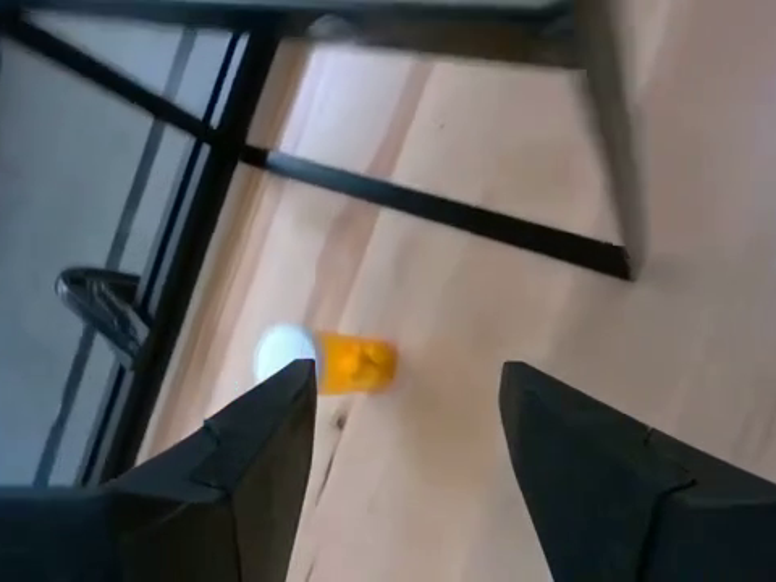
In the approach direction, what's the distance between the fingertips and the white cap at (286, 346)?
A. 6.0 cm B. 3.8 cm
A.
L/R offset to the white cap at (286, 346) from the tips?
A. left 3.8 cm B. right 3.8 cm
A.
